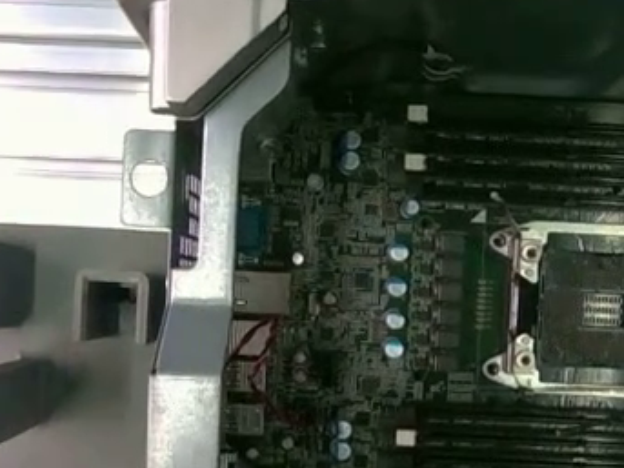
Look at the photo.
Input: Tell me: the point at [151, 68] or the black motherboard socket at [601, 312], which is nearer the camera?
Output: the point at [151, 68]
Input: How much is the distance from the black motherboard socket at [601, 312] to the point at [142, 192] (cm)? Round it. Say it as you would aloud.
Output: twenty-two centimetres
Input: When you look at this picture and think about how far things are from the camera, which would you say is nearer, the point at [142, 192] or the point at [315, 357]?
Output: the point at [142, 192]
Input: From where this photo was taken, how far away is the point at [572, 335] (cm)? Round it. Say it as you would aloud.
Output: thirty-one centimetres
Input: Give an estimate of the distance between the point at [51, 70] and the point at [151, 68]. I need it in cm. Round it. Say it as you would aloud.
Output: eighteen centimetres
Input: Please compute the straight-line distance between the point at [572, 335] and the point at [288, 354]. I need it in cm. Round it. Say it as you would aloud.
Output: twelve centimetres
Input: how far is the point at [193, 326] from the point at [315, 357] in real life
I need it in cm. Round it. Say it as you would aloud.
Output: fifteen centimetres
